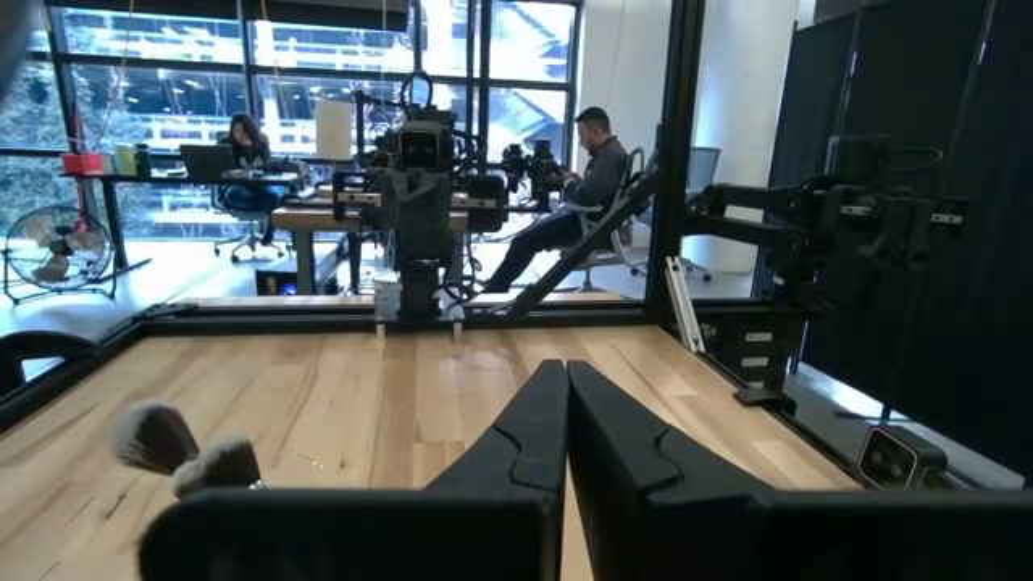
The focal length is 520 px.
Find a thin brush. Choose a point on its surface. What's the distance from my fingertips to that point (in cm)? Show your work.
Where the fingertips would meet: pixel (568, 387), depth ≈ 11.0 cm
Thin brush: pixel (155, 444), depth ≈ 25.4 cm
Ahead = object depth - fingertip depth = 25.4 - 11.0 = 14.4 cm
Right of the fingertips ≈ -18.9 cm
Down from the fingertips ≈ 5.4 cm
Total distance = √(ahead² + right² + down²) = √(14.4² + (-18.9)² + 5.4²) = 24.4 cm
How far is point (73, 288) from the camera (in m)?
3.306
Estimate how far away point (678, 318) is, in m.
0.754
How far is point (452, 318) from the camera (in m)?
0.744
